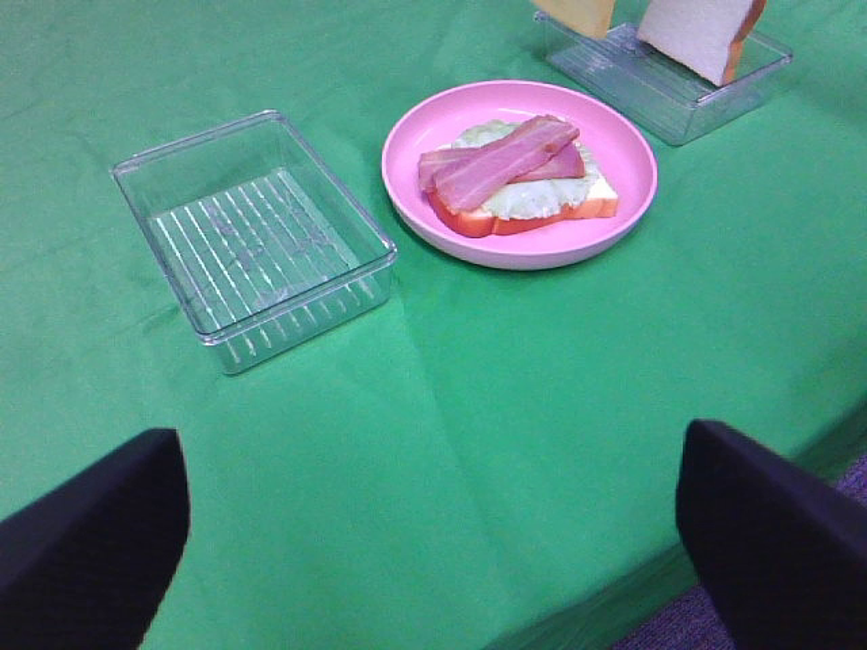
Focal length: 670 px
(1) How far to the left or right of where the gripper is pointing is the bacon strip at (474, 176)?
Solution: The sideways correction needed to align the end effector with the bacon strip at (474, 176) is 3.9 cm to the right.
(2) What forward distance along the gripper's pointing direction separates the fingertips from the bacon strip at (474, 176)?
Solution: The bacon strip at (474, 176) lies ahead of the gripper tips, along the gripper axis, by 39.4 cm.
